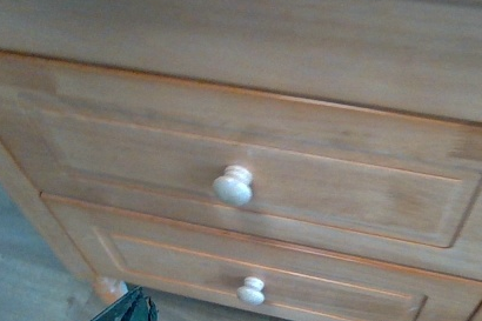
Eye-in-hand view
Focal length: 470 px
How far does the round pale drawer knob near 232,188 sit from the gripper fingertips (millimeters)? No need to be exact. Leave out the unit.
196

